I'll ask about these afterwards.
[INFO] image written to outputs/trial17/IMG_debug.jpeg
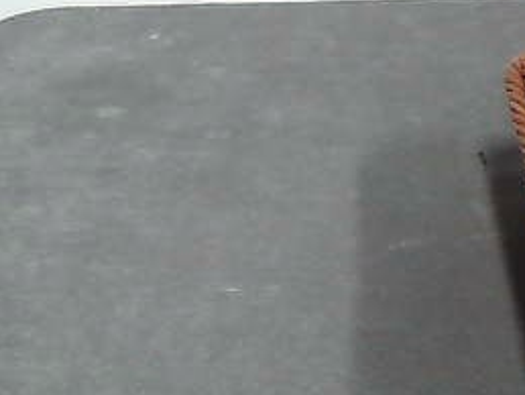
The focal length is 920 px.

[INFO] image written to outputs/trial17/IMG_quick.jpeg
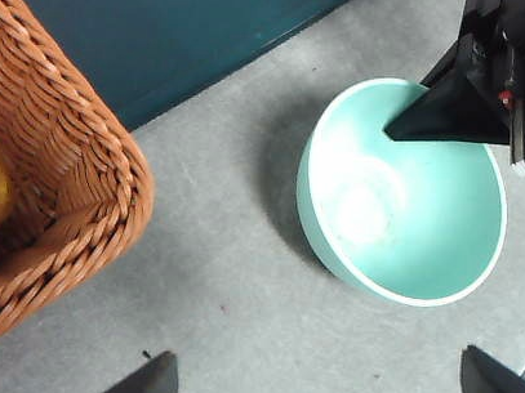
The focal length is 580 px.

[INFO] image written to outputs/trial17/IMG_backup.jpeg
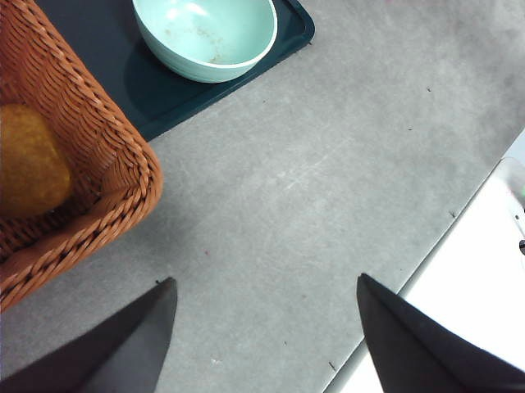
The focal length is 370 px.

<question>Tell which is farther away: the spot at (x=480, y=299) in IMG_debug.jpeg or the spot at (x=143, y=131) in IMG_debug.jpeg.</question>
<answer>The spot at (x=143, y=131) in IMG_debug.jpeg.</answer>
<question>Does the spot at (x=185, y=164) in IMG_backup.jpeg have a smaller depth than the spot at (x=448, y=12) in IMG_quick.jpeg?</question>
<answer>Yes.</answer>
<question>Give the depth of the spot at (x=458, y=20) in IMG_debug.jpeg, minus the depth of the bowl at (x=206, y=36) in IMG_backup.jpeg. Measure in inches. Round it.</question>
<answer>12 inches.</answer>
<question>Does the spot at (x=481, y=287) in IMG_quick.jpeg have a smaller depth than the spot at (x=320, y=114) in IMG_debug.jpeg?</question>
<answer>Yes.</answer>
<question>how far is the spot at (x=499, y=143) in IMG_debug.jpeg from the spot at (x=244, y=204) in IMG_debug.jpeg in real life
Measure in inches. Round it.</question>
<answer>6 inches.</answer>
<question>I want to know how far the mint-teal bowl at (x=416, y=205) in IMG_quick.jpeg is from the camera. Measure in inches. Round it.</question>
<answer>14 inches.</answer>
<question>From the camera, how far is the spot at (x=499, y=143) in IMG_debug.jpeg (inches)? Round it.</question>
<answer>19 inches.</answer>
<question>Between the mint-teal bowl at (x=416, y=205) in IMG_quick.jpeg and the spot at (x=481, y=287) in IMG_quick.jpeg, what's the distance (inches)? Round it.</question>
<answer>3 inches.</answer>
